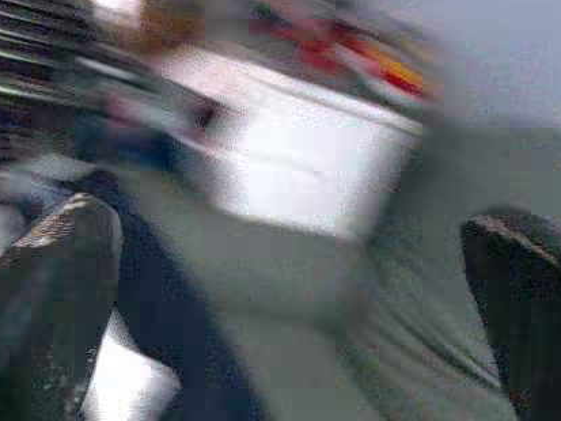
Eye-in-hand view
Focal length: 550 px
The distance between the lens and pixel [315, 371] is 89.3 cm.
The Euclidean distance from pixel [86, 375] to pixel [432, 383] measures 83.2 cm.
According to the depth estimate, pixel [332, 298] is 98.8 cm from the camera.
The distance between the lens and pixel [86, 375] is 8.7 cm.
